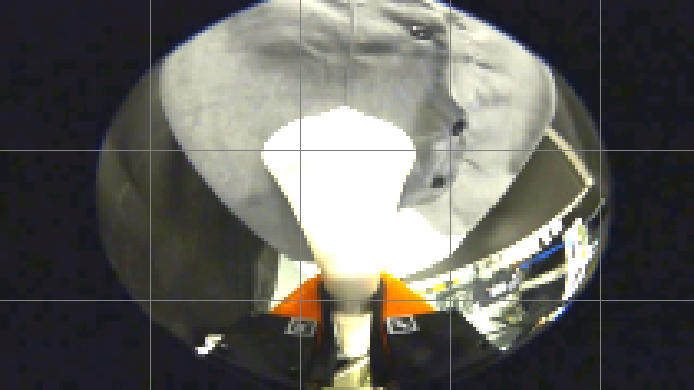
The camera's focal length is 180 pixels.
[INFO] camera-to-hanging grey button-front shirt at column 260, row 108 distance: 3.7 in
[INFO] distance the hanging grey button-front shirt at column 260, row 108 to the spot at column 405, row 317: 6.6 in
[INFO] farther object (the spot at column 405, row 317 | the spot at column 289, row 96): the spot at column 289, row 96
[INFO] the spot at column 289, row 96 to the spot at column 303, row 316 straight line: 6.1 in
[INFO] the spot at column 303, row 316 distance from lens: 2.9 in
